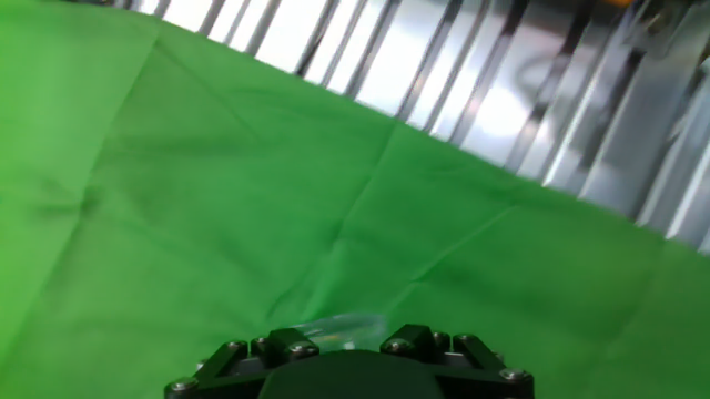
Find which of the spot at pixel (128,354) and the spot at pixel (631,294) lies farther from the camera.
The spot at pixel (128,354)

Estimate the camera's range to the spot at pixel (216,48).
Roughly 35.3 cm

I need to know: is the spot at pixel (595,216) over 20 cm from the camera?
Yes

Need depth of the spot at pixel (67,128) from the camera.
Roughly 36.6 cm

depth from camera for the spot at pixel (459,162)
Roughly 32.3 cm

How far into the scene is the spot at pixel (108,277), counting from the camera?
Roughly 35.3 cm

